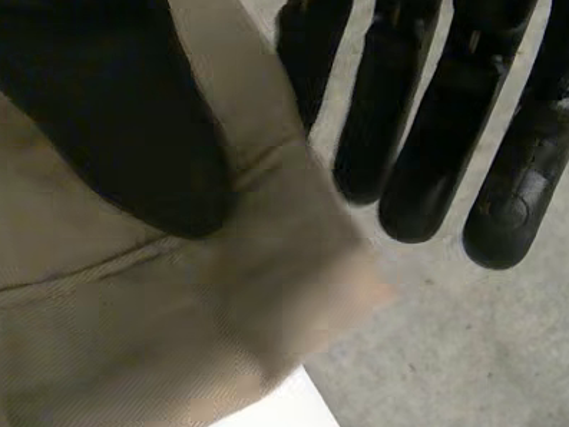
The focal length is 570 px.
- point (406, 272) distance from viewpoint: 49.9 cm.
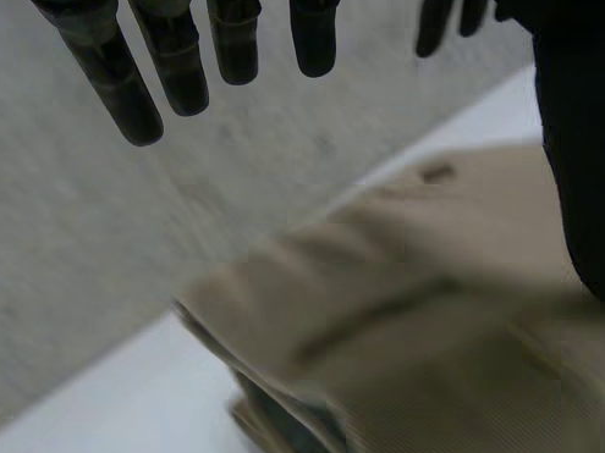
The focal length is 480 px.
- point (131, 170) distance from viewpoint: 55.8 cm.
